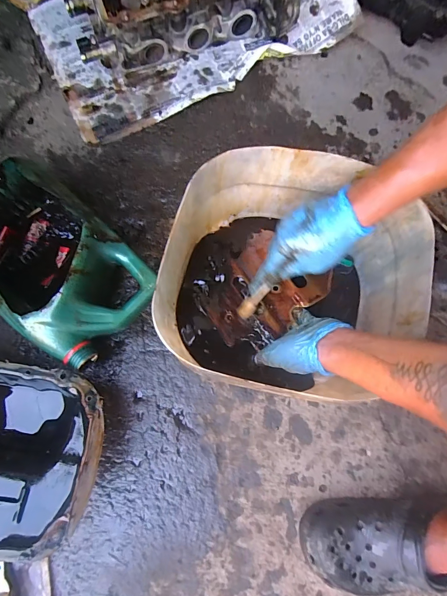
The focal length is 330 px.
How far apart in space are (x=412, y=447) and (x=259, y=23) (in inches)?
30.10

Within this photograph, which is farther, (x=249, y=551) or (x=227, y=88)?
(x=227, y=88)

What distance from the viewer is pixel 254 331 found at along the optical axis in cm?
48.9

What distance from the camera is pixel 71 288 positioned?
0.404m

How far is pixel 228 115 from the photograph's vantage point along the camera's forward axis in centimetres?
61.7

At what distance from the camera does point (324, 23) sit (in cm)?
64.4

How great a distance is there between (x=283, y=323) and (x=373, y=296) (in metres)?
0.132

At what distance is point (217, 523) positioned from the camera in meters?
0.450

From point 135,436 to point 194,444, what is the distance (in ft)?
0.290

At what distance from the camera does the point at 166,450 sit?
1.552 ft

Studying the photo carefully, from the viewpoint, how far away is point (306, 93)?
637mm

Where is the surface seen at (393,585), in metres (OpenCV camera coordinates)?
(0.215, 0.366, 0.410)

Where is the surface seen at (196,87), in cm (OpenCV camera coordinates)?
(-5.2, -37.4, 62.4)

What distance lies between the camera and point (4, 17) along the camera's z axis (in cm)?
63.1

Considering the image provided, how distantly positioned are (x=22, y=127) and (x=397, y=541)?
0.858 meters

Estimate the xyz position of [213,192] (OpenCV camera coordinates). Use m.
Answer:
(-0.016, -0.143, 0.469)

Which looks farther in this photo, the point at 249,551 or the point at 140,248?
the point at 140,248

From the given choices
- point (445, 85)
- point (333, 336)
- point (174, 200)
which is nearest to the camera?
point (333, 336)

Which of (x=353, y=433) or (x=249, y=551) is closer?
(x=249, y=551)

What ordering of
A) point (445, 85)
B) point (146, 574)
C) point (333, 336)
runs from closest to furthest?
point (333, 336)
point (146, 574)
point (445, 85)

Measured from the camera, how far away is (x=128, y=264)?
1.503 feet

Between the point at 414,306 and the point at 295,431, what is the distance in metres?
0.239

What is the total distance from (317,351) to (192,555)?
0.341m
